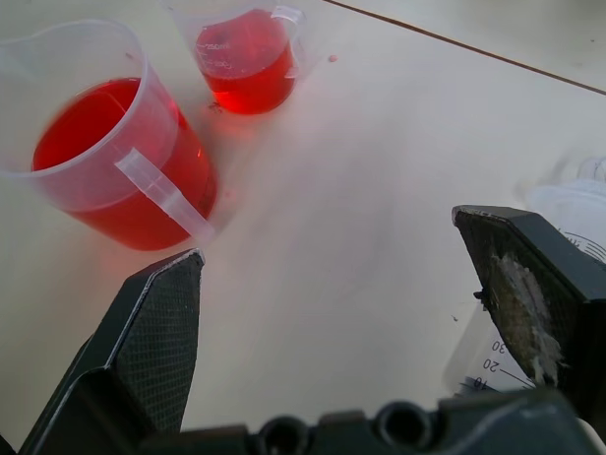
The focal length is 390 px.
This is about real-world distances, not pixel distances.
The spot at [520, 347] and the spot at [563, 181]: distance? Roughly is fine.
20 cm
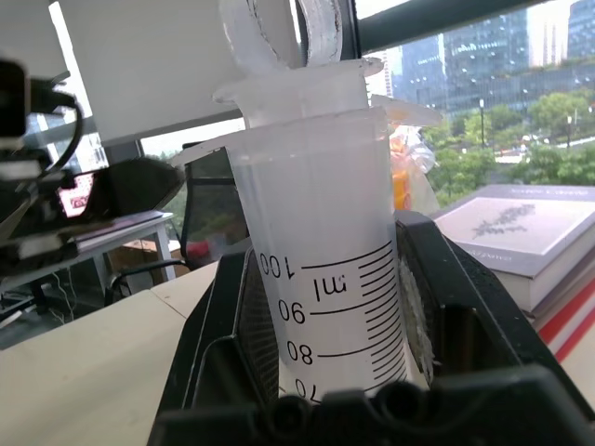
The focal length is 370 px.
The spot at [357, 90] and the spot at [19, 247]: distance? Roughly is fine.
18 cm
